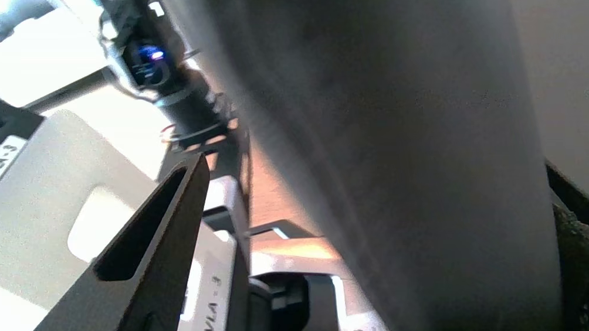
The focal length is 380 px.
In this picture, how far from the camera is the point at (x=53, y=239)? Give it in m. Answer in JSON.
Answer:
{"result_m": 0.251}
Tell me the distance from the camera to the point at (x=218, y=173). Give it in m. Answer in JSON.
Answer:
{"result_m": 0.484}
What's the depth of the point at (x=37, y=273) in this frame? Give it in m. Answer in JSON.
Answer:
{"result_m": 0.235}
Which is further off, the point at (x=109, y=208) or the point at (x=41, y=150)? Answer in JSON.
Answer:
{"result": "point at (x=109, y=208)"}
